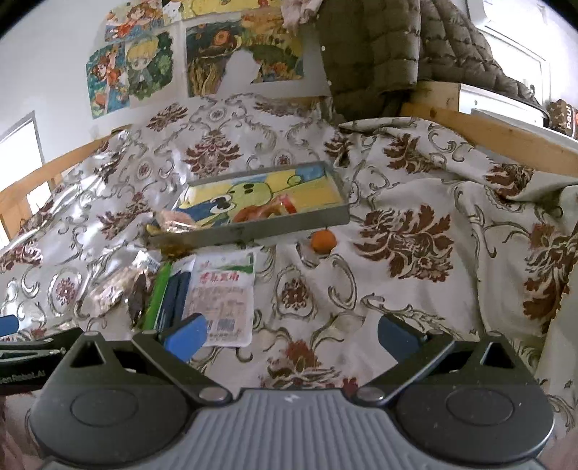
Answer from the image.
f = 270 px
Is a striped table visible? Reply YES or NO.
NO
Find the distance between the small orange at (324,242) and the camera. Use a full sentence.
From the viewpoint of this photo, the small orange at (324,242) is 36.9 centimetres away.
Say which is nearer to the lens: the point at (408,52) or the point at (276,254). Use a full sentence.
Between the point at (408,52) and the point at (276,254), the lens is nearest to the point at (276,254).
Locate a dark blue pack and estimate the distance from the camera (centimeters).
(176,295), 32.6 centimetres
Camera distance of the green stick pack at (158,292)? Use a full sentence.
Judging by eye, the green stick pack at (158,292) is 32.6 centimetres from the camera.
